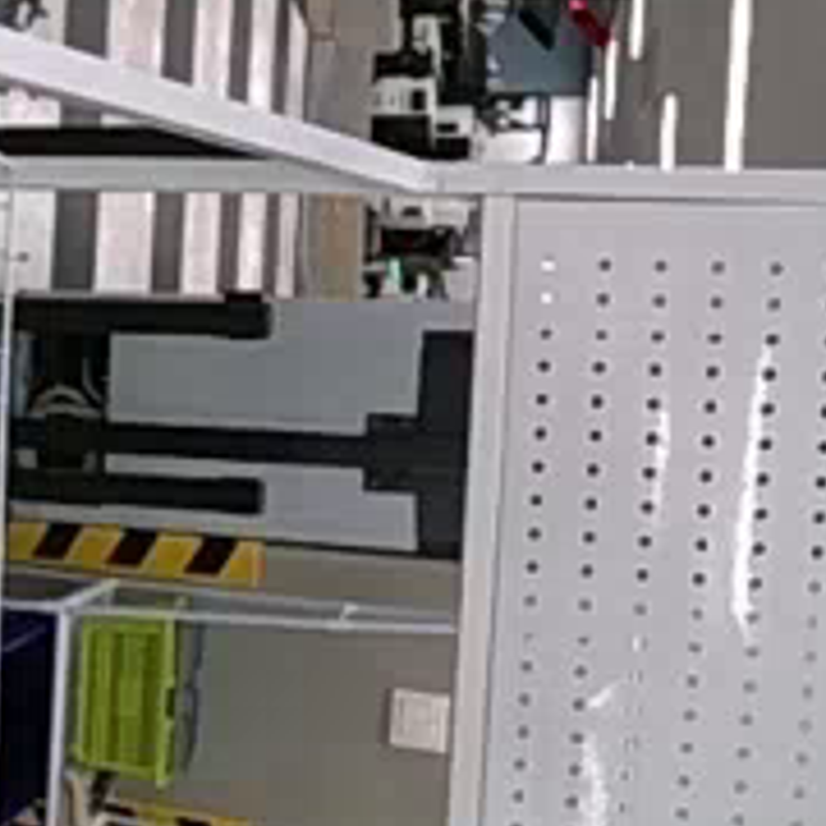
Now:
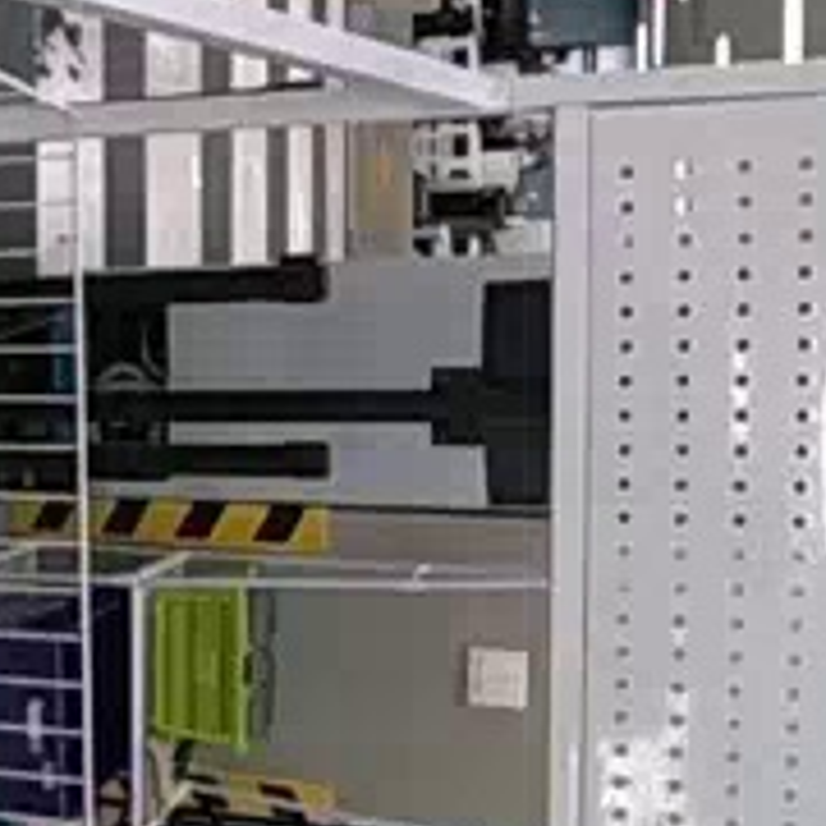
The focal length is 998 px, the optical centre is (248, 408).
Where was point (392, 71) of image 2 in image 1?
[336, 156]
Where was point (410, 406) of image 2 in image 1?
[345, 450]
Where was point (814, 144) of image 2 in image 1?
[726, 250]
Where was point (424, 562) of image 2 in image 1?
[351, 601]
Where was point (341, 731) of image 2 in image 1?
[262, 767]
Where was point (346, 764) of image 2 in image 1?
[266, 801]
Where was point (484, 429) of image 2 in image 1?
[415, 477]
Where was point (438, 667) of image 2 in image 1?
[362, 708]
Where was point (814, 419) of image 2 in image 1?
[715, 515]
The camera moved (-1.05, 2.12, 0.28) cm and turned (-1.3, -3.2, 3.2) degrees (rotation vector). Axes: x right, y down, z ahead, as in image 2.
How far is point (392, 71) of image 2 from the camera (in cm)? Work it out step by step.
Same point in image 1: (336, 156)
Lens distortion: small
With the camera's turn undone = (336, 156) rotated by (1.3, 3.2, -3.2) degrees = (378, 124)
Disparity in y = 124 - 71 = 53 px
Pixels from centre = 124 - 408 = -284 px
Depth = (focal length × move down - pixels from centre × move ahead) / disparity = (998 × 2.12 - (-284) × 0.28) / 53 = (2115.76 - (-79.52)) / 53 = 2195.28 / 53 = 41.4 cm
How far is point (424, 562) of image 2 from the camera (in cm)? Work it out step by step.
Same point in image 1: (351, 601)
Lens distortion: small
With the camera's turn undone = (351, 601) rotated by (1.3, 3.2, -3.2) degrees = (417, 571)
Disparity in y = 571 - 562 = 9 px, too small to triangulate
Depth by eye ≈ 219.1 cm
